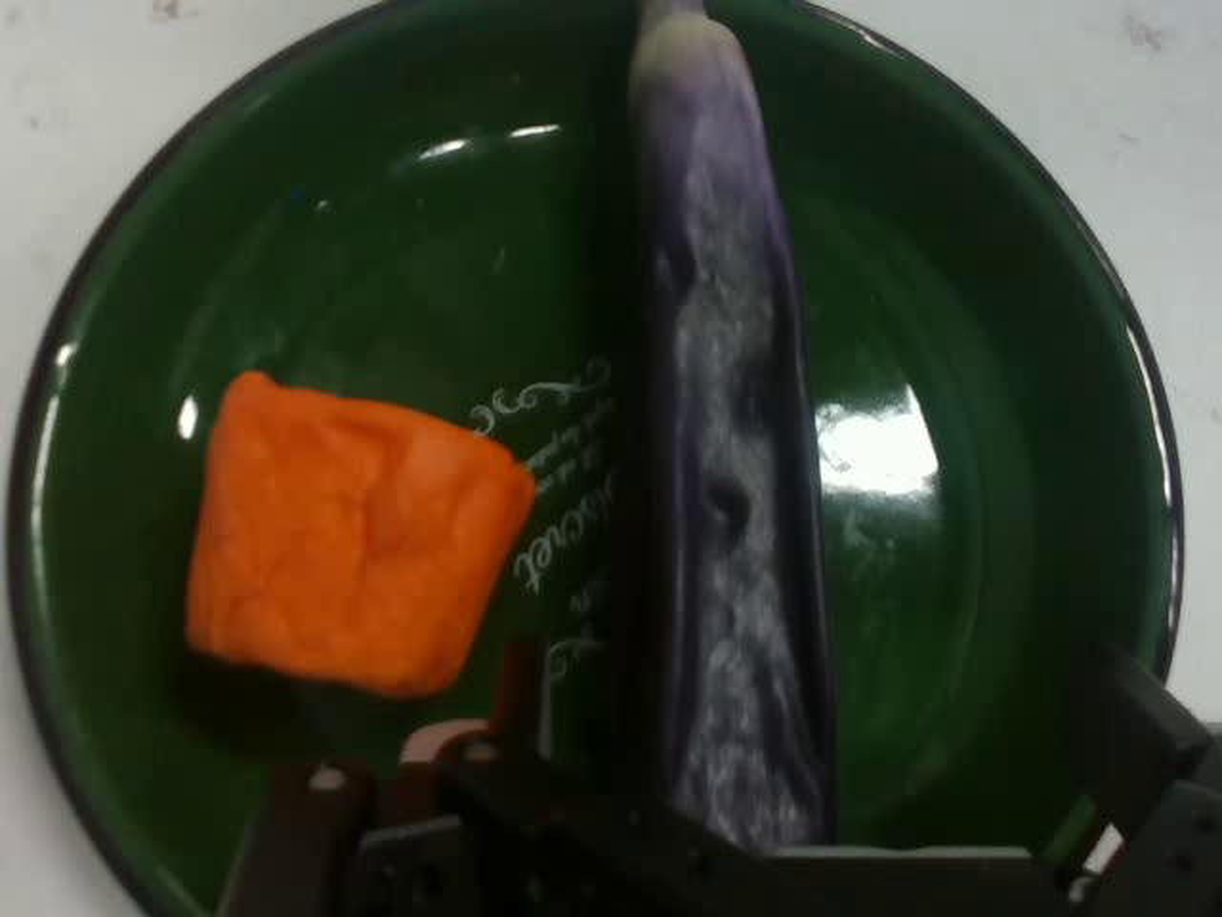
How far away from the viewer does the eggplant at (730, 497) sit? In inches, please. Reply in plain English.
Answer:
The eggplant at (730, 497) lies at roughly 8.1 in from the camera.
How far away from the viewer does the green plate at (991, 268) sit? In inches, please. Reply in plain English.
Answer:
The green plate at (991, 268) lies at roughly 10.0 in from the camera.
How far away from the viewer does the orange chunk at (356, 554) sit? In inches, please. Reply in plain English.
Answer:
The orange chunk at (356, 554) lies at roughly 7.5 in from the camera.
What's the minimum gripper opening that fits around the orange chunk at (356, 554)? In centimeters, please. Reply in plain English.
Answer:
The orange chunk at (356, 554) is roughly 5.2 cm across.
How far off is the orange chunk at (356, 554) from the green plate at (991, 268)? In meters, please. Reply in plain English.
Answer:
Going straight from the green plate at (991, 268) to the orange chunk at (356, 554) covers 0.152 m.
